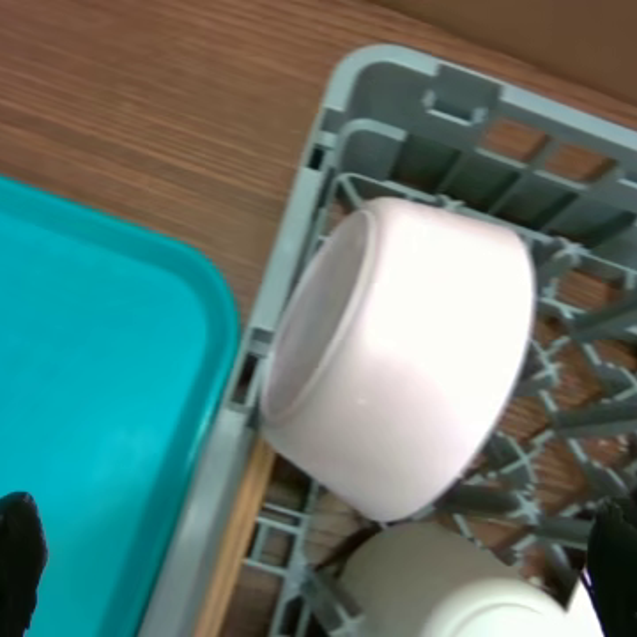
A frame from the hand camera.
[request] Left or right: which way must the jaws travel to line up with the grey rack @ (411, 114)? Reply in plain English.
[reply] To line up with the grey rack, the gripper must shift right.
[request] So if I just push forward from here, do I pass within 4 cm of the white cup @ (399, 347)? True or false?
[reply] true
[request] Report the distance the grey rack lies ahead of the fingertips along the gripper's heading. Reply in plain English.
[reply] Along where the gripper points, the separation between its tips and the grey rack is 20.5 cm.
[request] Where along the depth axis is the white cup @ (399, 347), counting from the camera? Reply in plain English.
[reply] The camera sees the white cup @ (399, 347) at a depth of 16.3 cm.
